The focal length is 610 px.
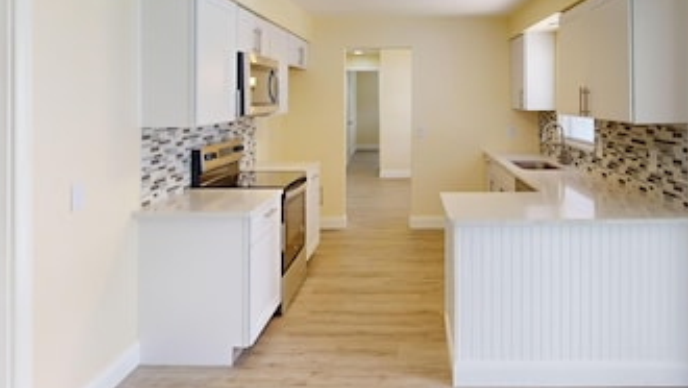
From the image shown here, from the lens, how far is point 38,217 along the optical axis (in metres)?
2.66

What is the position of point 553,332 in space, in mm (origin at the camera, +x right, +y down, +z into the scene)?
(1095, 715, 3136)

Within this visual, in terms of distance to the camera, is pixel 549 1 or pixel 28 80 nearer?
pixel 28 80

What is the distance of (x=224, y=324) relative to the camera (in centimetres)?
356

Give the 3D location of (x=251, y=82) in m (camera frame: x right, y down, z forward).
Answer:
(-0.65, -0.81, 4.44)

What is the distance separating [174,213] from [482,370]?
73.9 inches

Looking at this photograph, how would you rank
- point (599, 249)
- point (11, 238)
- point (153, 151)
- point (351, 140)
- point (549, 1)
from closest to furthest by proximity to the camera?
point (11, 238) → point (599, 249) → point (153, 151) → point (549, 1) → point (351, 140)

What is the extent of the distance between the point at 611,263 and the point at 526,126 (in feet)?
12.9

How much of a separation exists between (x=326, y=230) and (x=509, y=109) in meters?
2.51

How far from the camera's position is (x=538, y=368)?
3.14 m

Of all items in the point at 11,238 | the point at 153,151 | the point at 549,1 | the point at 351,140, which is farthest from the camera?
the point at 351,140

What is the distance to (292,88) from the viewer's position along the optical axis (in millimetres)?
6987

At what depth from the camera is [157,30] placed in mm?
3463

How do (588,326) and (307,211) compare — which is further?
(307,211)

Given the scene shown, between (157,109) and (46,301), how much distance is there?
1208mm

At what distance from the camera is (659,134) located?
351cm

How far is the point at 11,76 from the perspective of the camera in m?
2.45

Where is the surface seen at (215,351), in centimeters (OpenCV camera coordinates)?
(-70, 87, 357)

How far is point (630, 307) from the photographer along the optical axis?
3.09 m

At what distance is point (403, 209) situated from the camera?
8407 millimetres

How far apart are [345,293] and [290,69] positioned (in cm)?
299

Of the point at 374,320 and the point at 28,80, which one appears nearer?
the point at 28,80

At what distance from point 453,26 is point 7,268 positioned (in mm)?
5341
